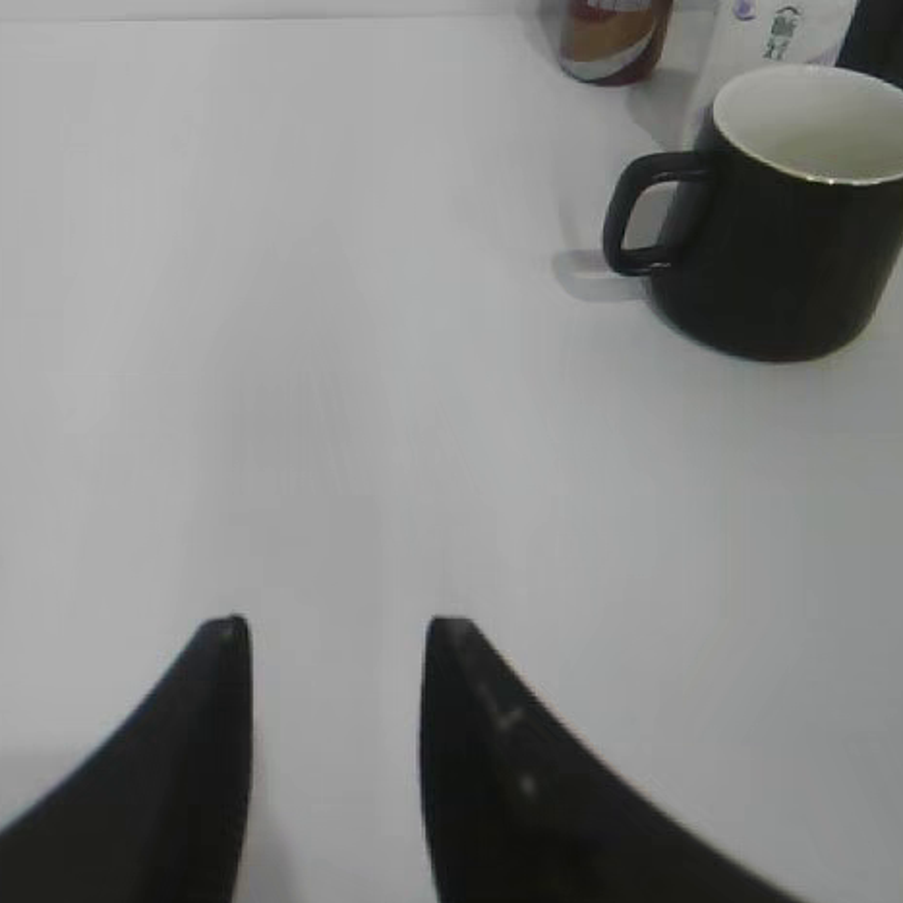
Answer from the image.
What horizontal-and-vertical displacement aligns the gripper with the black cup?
16.1 centimeters to the right; 2.7 centimeters up.
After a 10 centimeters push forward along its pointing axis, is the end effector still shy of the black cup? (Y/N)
Y.
